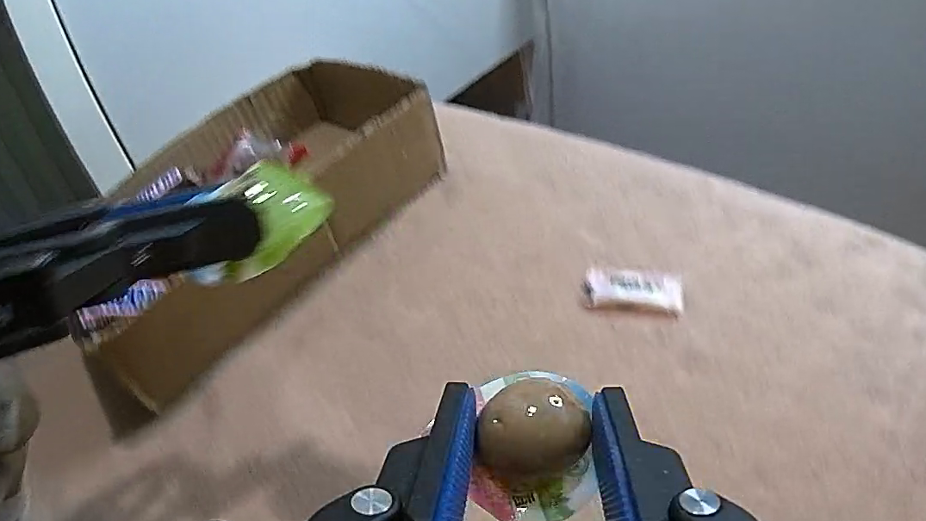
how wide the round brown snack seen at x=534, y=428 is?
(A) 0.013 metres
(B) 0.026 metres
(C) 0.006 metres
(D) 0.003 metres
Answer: (B)
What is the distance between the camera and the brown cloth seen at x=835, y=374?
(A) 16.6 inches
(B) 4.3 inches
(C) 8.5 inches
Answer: (C)
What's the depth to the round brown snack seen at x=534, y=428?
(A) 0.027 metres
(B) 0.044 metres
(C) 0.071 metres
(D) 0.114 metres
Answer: (D)
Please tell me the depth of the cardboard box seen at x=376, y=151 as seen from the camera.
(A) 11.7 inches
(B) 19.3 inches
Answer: (A)
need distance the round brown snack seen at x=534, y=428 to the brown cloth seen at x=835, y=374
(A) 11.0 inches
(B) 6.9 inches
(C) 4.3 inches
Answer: (B)
